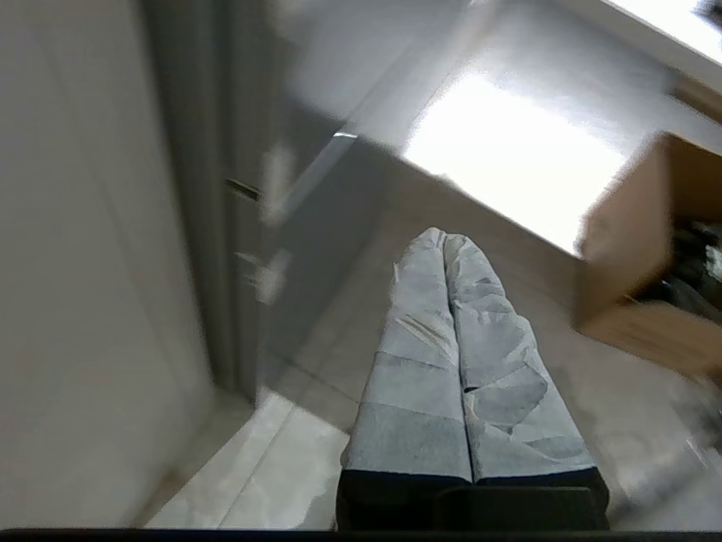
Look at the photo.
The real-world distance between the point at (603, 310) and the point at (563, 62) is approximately 126 cm.
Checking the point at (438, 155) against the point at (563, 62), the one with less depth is the point at (438, 155).
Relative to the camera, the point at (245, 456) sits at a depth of 114 cm.
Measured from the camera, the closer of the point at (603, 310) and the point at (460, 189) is the point at (603, 310).
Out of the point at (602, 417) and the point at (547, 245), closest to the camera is the point at (602, 417).
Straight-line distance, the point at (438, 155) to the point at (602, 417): 96 cm.
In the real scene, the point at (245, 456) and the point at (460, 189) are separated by 103 cm, point to point.
